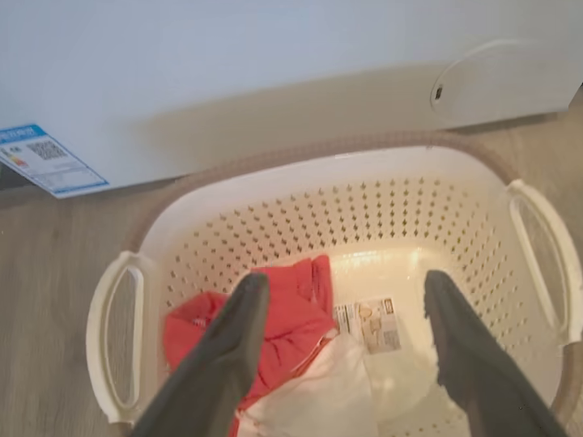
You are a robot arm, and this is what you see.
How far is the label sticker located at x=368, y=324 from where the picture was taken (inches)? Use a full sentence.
The distance between the lens and the label sticker located at x=368, y=324 is 14.7 inches.

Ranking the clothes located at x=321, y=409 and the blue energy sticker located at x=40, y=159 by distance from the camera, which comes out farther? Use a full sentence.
Of the clothes located at x=321, y=409 and the blue energy sticker located at x=40, y=159, the one sitting further away is the blue energy sticker.

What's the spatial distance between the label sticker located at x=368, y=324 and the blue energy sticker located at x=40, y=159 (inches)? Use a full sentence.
A straight line from the label sticker located at x=368, y=324 to the blue energy sticker located at x=40, y=159 would be 14.2 inches long.

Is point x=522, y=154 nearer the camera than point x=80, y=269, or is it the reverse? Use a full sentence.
Of the two, point x=522, y=154 and point x=80, y=269, the one nearest the camera is point x=522, y=154.

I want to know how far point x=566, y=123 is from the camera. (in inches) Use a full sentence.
Measured from the camera, point x=566, y=123 is 16.7 inches away.

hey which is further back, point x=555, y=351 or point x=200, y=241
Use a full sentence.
Ranking point x=555, y=351 and point x=200, y=241 by depth, the farther comes out as point x=200, y=241.

